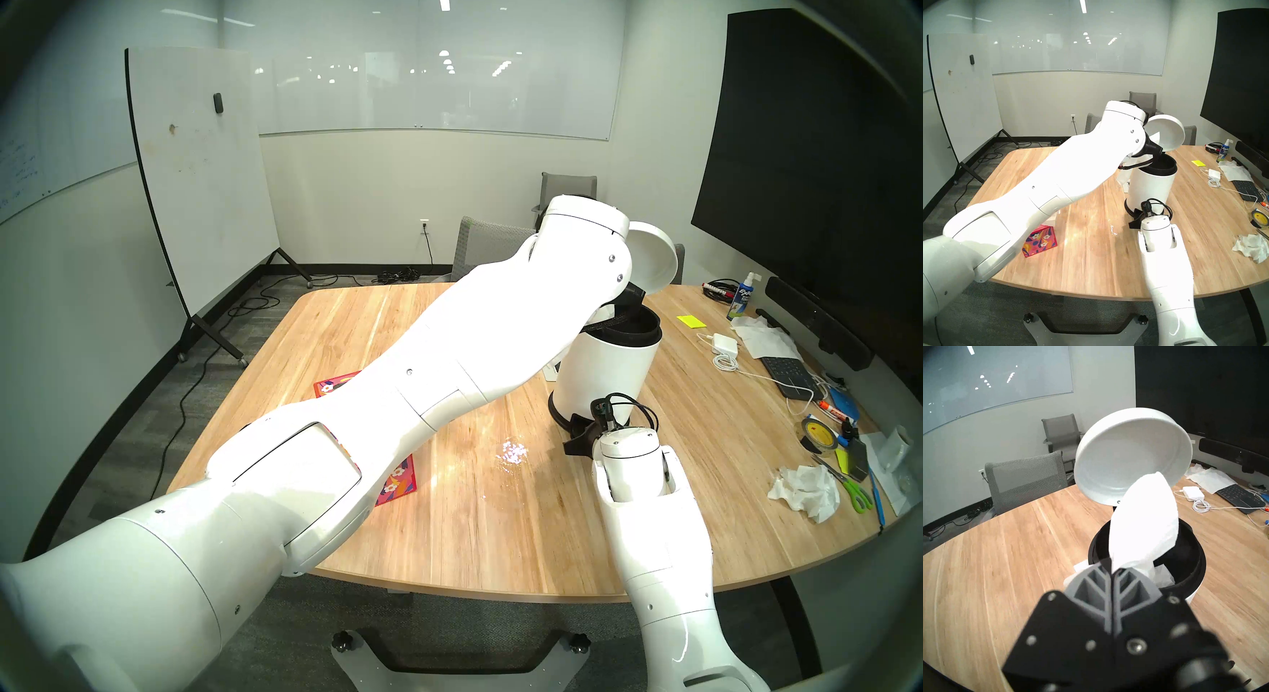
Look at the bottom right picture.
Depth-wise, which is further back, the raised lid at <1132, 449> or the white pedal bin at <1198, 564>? The more distant is the raised lid.
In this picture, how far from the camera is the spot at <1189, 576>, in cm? Close to 18.2 cm.
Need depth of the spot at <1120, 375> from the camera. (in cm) Somewhere near 138.4 cm.
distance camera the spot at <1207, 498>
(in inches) The depth is 27.8 in.
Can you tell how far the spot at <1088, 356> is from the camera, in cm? Roughly 159.5 cm.
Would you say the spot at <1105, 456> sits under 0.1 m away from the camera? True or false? False.
